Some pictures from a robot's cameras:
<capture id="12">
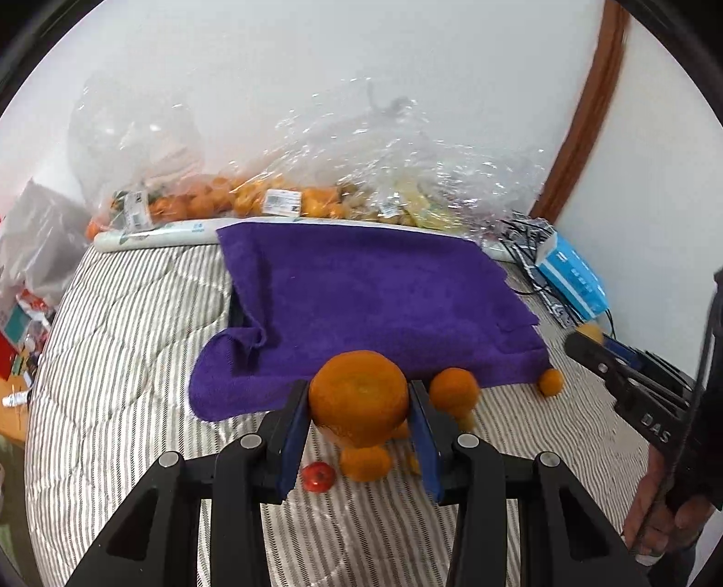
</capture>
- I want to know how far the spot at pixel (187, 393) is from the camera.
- 7.7 inches.
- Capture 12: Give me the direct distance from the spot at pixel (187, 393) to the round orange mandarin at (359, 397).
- Roughly 7.2 inches.
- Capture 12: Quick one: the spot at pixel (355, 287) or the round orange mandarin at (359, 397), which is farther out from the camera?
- The more distant is the spot at pixel (355, 287).
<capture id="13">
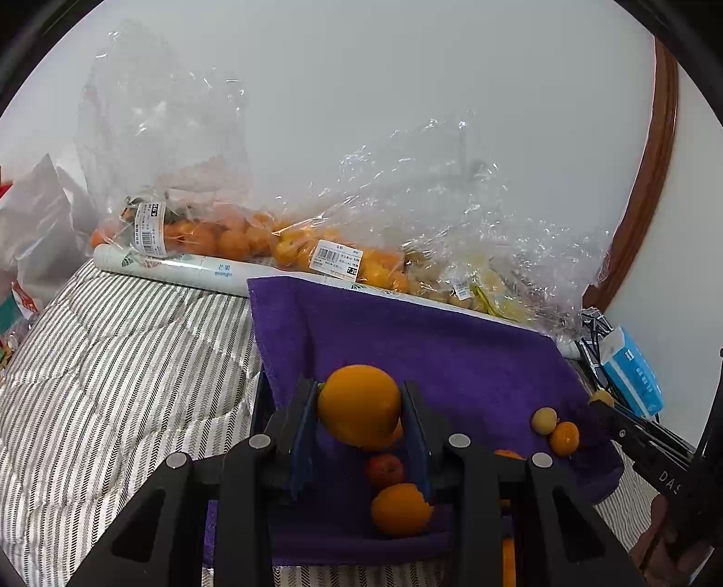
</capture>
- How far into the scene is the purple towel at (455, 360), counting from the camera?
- It's roughly 10.5 inches from the lens.
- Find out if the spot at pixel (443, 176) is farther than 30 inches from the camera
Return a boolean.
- False
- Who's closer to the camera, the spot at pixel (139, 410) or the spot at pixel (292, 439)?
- Pretty sure it's the spot at pixel (292, 439).
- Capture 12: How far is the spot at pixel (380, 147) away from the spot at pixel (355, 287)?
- My estimate is 9.4 inches.
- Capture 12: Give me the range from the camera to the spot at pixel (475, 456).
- The depth is 2.5 inches.
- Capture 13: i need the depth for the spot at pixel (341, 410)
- Roughly 4.0 inches.
